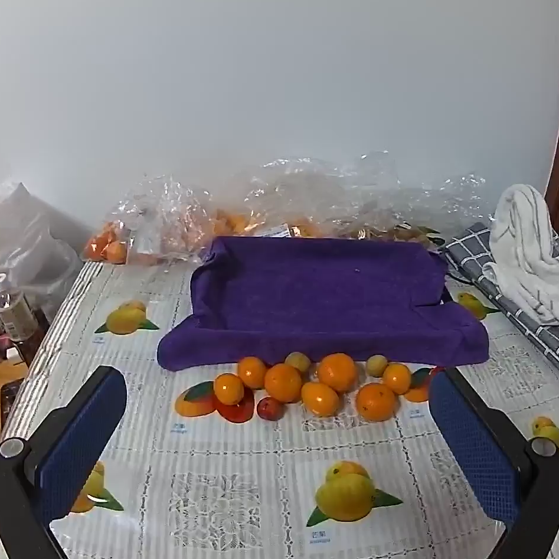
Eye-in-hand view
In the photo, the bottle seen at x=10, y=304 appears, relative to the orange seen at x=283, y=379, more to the left.
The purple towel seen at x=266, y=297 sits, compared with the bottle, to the right in the photo.
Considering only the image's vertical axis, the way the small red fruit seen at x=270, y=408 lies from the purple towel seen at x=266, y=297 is down.
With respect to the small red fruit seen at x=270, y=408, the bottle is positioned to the left in the frame.
